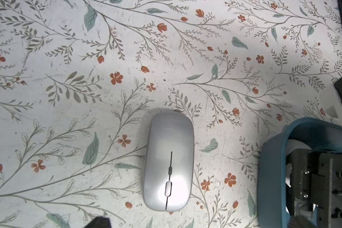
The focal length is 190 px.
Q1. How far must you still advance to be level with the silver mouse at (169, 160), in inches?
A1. 4.2 inches

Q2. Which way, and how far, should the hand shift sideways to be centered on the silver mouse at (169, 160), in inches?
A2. Left: 1.2 inches

